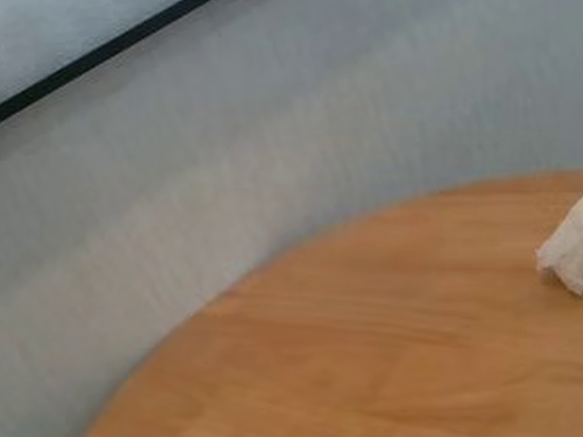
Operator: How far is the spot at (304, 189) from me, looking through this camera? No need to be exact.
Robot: 31 in.
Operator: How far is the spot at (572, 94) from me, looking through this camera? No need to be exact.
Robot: 40 in.
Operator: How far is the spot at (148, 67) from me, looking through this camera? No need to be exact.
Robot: 26 in.
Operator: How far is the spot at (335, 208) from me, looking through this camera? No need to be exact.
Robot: 32 in.
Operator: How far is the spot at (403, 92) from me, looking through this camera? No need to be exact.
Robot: 33 in.
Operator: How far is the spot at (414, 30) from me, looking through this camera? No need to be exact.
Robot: 33 in.
